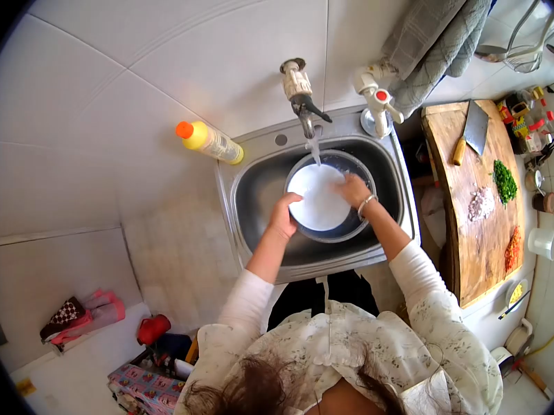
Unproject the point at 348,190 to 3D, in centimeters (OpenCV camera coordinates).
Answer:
(14.9, -3.6, 42.7)

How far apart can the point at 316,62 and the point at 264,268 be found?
396 millimetres

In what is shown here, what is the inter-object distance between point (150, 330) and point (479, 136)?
226.6 cm

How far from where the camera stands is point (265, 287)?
15.78 inches

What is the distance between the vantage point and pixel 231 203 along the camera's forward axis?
1.826 feet

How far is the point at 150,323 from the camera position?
135.1cm

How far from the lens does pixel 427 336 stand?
0.199 meters

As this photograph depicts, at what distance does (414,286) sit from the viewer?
0.305 metres

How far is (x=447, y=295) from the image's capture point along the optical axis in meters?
0.239

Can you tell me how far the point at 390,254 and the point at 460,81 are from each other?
660mm

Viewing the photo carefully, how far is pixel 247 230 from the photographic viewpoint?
60.7 cm

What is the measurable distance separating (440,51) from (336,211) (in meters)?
0.380

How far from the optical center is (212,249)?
4.893 ft

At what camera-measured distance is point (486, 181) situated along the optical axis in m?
0.437

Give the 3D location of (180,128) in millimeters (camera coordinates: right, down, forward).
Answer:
(-164, -132, 318)

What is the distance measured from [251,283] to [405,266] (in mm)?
289

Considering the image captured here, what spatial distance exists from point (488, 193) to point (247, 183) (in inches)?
30.24

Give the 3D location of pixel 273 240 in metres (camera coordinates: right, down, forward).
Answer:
(-0.008, 0.068, 0.432)
